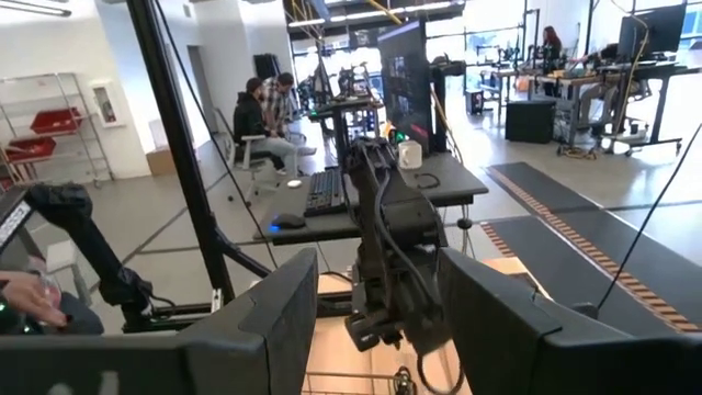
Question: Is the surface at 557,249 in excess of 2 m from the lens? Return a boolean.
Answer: True

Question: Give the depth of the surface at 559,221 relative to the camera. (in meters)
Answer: 2.95 m

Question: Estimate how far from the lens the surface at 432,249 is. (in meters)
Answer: 0.45 m

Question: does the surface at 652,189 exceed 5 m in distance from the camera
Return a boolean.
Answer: False

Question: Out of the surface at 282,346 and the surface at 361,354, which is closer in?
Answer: The surface at 282,346

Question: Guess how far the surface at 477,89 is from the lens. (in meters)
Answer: 5.86 m

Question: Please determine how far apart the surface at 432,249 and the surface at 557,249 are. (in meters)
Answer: 2.54 m

